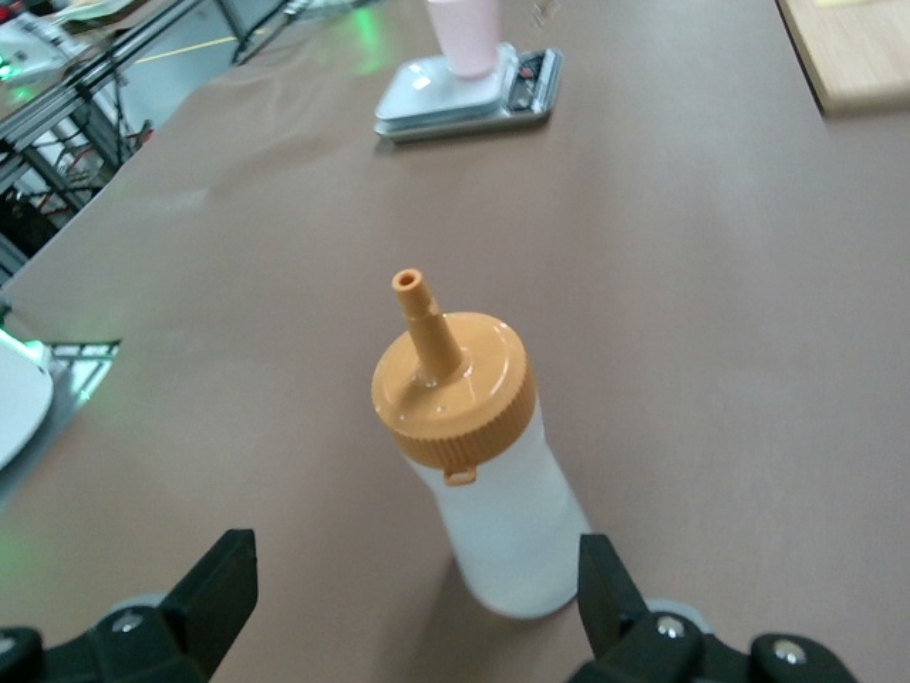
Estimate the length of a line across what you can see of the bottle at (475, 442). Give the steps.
Physical size ≈ 4.6 cm
Endpoints: (417, 473), (539, 409)
Apparent size = sqrt((539 - 417)^2 + (473 - 409)^2) = 138 px
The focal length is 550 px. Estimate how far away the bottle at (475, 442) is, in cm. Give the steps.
Distance from the camera = focal length * physical size / apparent size = 550 * 4.6 / 138 = 18.3 cm
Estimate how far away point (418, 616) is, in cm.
28.5
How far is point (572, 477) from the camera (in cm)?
31.4
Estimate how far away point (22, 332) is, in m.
0.581
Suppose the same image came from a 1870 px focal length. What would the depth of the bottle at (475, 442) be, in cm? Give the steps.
Distance from the camera = focal length * physical size / apparent size = 1870 * 4.6 / 138 = 62.3 cm
